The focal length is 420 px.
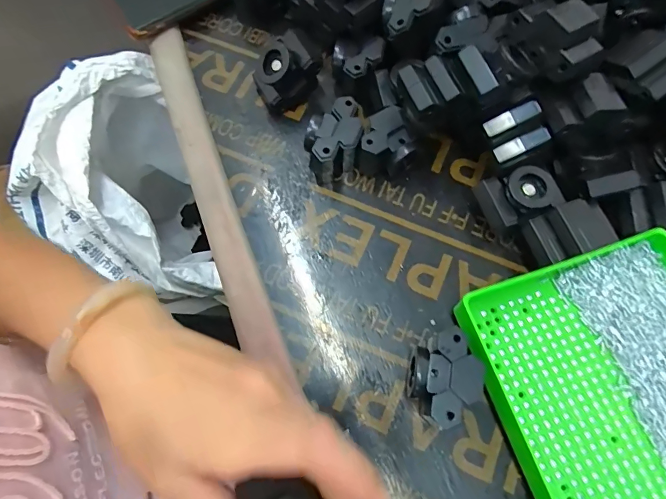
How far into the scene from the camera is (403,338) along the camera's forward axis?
0.978 ft

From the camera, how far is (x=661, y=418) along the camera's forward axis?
0.262 meters

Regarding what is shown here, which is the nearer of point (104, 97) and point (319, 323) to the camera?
point (319, 323)

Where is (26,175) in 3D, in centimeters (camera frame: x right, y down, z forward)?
(-33.6, -8.1, 46.2)

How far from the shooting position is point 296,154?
346 millimetres

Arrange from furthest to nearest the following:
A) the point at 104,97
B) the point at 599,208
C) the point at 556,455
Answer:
1. the point at 104,97
2. the point at 599,208
3. the point at 556,455

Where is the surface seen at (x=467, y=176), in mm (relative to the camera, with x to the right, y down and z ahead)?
(108, -59, 339)

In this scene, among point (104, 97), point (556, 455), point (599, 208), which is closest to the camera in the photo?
point (556, 455)

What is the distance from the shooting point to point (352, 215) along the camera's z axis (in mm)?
330

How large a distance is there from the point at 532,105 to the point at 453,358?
175mm

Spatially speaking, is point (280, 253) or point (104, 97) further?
point (104, 97)

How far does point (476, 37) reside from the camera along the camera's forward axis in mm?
300

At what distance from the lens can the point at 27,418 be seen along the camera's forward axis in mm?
219

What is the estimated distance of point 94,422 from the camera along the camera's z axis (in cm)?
25.8

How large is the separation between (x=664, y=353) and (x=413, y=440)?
0.559 feet

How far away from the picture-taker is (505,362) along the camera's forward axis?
11.05 inches

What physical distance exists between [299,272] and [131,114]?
41.8 centimetres

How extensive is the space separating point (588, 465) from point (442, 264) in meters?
0.154

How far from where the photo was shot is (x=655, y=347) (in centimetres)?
27.2

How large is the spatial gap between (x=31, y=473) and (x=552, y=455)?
290 mm

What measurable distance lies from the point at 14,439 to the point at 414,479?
224 millimetres

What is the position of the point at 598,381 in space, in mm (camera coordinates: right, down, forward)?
(173, 86, 275)

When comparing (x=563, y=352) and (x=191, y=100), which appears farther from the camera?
(x=191, y=100)
